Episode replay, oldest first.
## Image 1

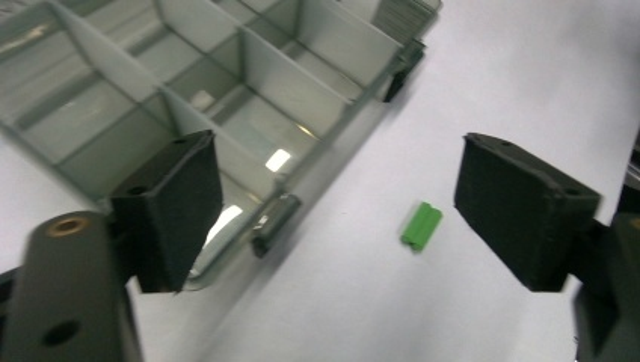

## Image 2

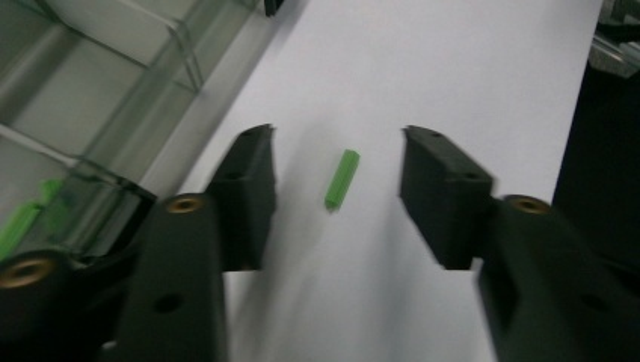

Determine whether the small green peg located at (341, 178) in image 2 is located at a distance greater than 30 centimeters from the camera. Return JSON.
{"result": false}
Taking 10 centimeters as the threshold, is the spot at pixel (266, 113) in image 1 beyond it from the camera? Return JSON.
{"result": true}
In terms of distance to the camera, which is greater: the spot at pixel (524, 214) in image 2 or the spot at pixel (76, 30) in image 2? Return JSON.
{"result": "spot at pixel (76, 30) in image 2"}
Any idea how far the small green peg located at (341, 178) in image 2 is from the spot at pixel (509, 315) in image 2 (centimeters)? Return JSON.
{"result_cm": 7.9}
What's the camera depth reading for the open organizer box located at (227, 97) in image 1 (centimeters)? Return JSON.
{"result_cm": 18.1}
